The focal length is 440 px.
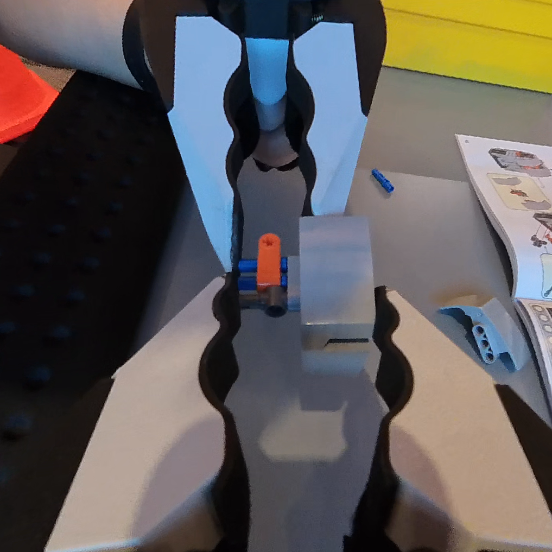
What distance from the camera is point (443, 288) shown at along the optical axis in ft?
0.89

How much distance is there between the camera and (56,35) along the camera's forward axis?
33.1 centimetres

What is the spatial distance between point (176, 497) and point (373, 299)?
0.09m

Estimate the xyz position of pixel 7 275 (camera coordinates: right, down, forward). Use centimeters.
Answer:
(-12.8, 0.2, 22.7)

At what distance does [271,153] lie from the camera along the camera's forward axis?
0.811 feet

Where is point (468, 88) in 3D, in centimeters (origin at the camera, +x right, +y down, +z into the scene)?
(19.4, -18.3, 44.3)

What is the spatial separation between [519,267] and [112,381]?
0.26 m

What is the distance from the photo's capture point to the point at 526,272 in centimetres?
26.6

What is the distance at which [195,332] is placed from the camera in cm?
10.8

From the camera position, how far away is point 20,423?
0.18 m

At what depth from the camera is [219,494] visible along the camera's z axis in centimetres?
6.8

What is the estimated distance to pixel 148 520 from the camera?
0.06 m

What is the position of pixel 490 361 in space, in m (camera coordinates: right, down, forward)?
(0.123, 0.050, 0.234)

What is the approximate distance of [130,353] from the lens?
0.742 feet
